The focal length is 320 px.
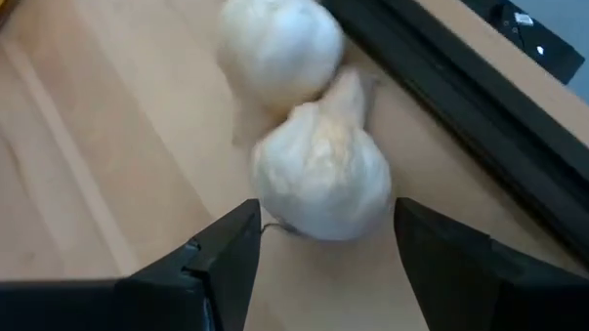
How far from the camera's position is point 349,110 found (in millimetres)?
111

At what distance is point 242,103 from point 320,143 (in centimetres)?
6.3

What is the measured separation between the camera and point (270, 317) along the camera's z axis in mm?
136

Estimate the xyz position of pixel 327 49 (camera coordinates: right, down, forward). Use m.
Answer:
(0.012, -0.041, 0.111)

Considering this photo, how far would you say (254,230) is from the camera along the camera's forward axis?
0.093 m

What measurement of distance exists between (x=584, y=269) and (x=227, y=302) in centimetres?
11.3

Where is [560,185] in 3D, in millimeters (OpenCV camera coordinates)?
(82, 6, 96)

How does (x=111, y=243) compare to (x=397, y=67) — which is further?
(x=111, y=243)

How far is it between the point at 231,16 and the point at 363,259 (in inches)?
4.07

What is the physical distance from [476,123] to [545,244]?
0.047 m

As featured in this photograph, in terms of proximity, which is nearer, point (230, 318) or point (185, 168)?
point (230, 318)

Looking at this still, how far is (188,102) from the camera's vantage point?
6.29 inches

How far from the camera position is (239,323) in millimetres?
83

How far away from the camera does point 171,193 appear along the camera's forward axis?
158 millimetres

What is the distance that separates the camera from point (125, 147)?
0.170 meters

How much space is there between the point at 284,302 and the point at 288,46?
0.335ft

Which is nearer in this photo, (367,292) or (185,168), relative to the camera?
(367,292)

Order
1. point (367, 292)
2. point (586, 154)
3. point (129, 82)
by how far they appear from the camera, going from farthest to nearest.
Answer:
point (129, 82)
point (367, 292)
point (586, 154)

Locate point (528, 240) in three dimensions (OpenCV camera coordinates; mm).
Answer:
(80, 26, 108)

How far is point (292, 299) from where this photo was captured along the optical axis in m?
0.133

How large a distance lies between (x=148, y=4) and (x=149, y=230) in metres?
0.125

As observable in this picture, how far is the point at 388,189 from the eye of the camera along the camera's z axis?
0.352ft

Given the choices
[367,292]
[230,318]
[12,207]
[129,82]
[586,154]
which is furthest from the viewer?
[12,207]
